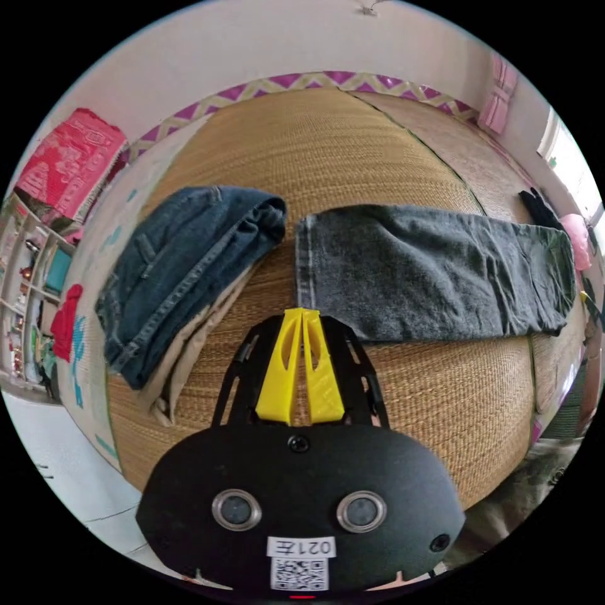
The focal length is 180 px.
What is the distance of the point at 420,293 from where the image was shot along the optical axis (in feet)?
0.648

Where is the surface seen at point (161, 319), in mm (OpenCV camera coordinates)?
(-181, 17, 183)

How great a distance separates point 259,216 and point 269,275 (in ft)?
0.268

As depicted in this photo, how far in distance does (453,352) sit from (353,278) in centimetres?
17.2

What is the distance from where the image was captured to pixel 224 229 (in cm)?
19.6

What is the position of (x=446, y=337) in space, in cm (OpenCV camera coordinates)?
(18.6, 4.0, 18.8)

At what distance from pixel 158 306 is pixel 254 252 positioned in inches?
5.62

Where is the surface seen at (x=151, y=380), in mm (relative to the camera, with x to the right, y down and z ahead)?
(-207, 100, 176)

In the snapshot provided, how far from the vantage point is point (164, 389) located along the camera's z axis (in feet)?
0.660

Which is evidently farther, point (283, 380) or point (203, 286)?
point (203, 286)

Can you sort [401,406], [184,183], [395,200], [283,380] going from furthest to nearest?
1. [184,183]
2. [395,200]
3. [401,406]
4. [283,380]

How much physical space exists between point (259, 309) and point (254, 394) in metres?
0.172

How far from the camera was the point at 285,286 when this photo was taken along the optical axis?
0.236m

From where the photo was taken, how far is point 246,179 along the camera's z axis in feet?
1.067

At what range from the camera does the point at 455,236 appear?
0.665ft

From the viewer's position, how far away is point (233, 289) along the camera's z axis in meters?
0.234

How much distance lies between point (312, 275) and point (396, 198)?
222 millimetres

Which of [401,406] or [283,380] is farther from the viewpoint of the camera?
[401,406]

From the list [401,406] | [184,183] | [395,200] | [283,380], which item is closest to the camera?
[283,380]

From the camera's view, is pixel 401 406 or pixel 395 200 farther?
pixel 395 200

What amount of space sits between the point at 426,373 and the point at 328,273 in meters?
0.182

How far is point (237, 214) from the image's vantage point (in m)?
0.198

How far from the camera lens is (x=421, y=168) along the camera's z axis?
28.7cm
